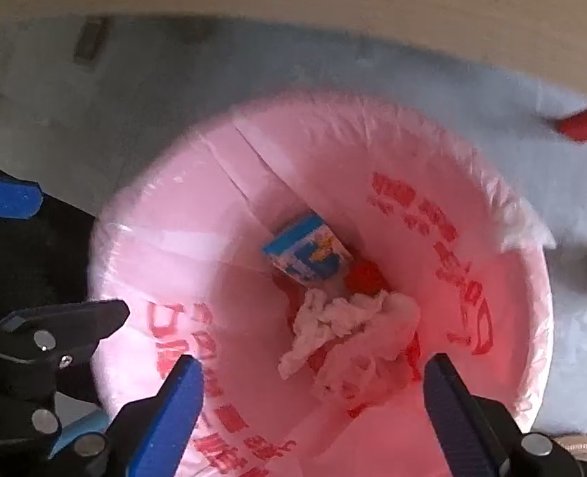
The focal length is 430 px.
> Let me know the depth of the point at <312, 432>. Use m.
0.314 meters.
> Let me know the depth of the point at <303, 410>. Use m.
0.348 meters.
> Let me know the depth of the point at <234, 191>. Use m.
0.293 meters.
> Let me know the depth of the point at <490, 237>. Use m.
0.198 meters.
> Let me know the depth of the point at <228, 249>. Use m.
0.347 meters.
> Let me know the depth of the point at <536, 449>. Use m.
0.067 meters.
